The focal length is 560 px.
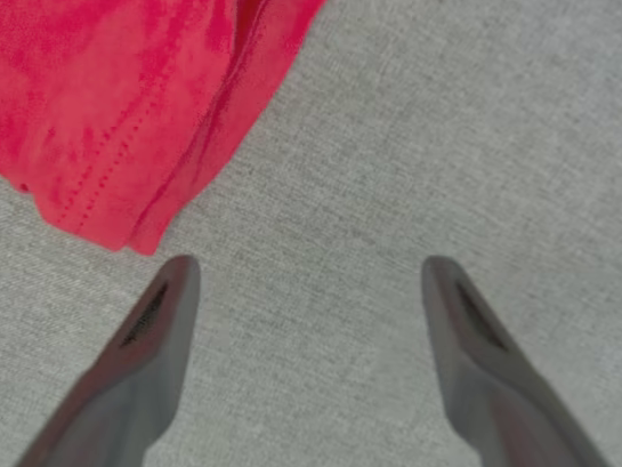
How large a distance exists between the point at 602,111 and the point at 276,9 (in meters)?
0.106

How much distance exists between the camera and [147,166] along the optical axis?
14.5cm

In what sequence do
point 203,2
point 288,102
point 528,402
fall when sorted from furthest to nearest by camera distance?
point 288,102
point 203,2
point 528,402

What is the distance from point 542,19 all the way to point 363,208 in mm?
76

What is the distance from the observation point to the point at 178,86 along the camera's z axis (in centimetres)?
13.9

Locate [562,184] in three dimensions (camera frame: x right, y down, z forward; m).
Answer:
(0.080, -0.016, 0.180)

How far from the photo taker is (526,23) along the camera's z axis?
166 millimetres

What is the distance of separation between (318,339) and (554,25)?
0.394 ft

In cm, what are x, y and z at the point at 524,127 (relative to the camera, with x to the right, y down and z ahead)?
(6.5, -3.3, 17.3)

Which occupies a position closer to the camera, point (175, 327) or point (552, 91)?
point (175, 327)

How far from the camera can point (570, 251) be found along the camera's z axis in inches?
7.36

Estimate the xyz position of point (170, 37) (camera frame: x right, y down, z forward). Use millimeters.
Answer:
(-35, -49, 138)

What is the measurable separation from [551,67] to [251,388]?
13.8 centimetres

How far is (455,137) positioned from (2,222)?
137 mm

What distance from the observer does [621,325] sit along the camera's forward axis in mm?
198

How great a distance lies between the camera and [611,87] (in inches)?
6.89

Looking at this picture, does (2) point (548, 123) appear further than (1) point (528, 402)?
Yes

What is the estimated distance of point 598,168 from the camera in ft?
0.594

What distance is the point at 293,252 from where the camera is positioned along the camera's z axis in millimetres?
174

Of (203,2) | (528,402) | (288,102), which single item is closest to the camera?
(528,402)

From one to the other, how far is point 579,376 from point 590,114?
0.303ft

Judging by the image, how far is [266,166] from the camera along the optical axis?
16.5 centimetres

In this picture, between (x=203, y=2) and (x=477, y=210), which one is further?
(x=477, y=210)
